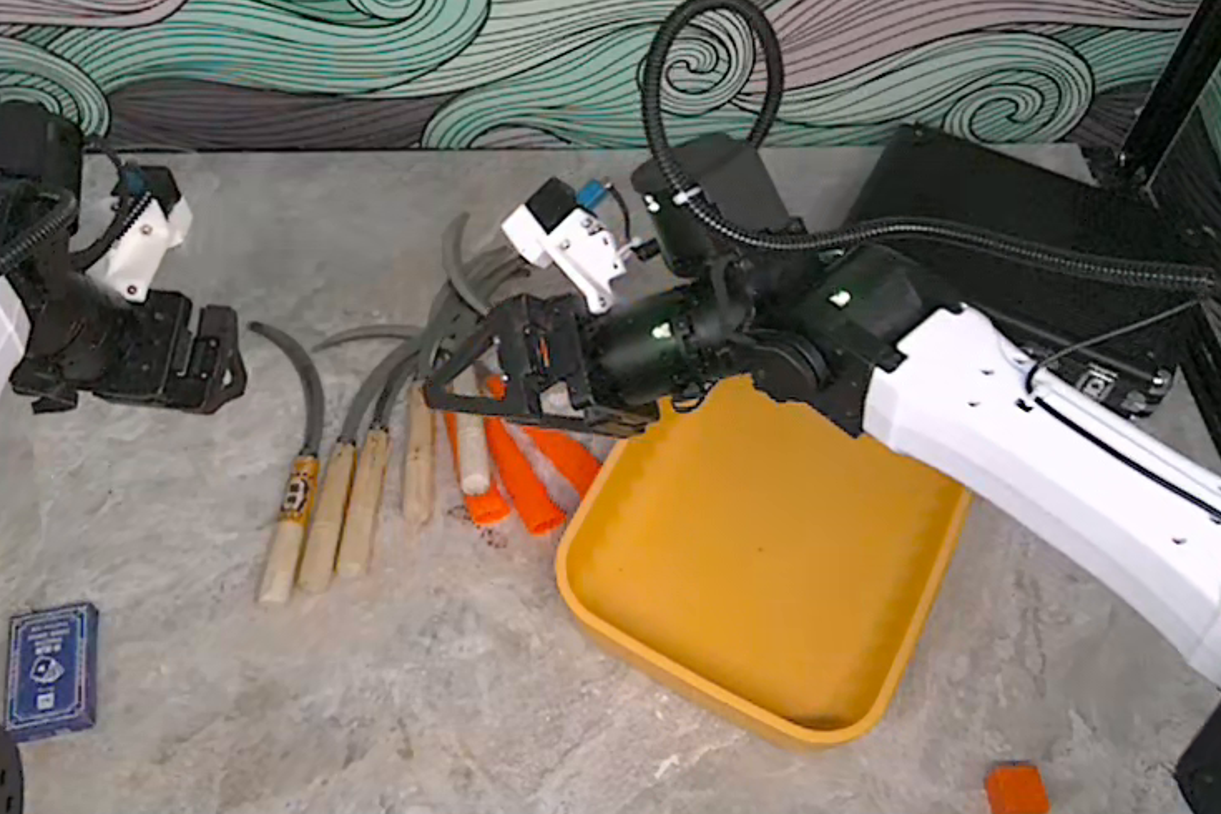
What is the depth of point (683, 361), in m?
0.647
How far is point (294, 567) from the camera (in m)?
0.930
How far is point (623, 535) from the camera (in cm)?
95.5
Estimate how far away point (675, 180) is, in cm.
59.6
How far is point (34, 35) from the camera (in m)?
1.170
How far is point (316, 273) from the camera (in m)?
1.139
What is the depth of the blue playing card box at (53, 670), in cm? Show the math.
True size ≈ 9.4 cm
Endpoints: (53, 603), (53, 736)
Apparent size = 736 - 603 = 133 px
Focal length ≈ 1210 px
Distance from the camera = focal length * true size / apparent size = 1210 * 9.4 / 133 = 85.5 cm
